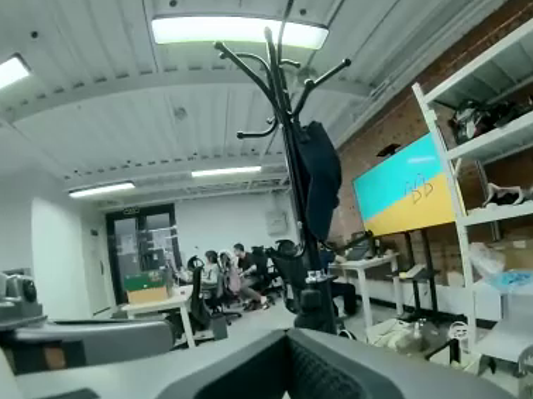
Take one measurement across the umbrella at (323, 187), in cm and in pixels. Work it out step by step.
Actual size ≈ 25.9 cm
Opposite edges: (314, 121), (329, 232)
Size in the image = √((329 - 314)² + (232 - 121)²) = 112 px
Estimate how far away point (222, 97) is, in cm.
215.9
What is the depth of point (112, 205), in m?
3.705
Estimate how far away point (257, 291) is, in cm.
396.5
